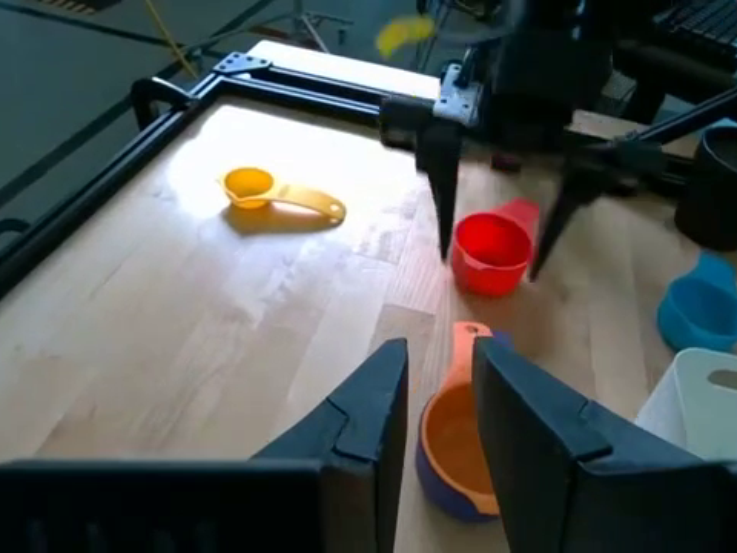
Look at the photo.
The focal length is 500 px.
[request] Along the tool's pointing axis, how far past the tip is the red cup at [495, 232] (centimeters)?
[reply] About 36.8 cm.
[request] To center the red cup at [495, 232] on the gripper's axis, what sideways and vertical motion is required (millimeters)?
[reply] Right 84 mm; down 64 mm.
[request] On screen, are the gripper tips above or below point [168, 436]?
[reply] Above.
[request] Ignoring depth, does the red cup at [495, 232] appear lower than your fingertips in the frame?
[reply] No.
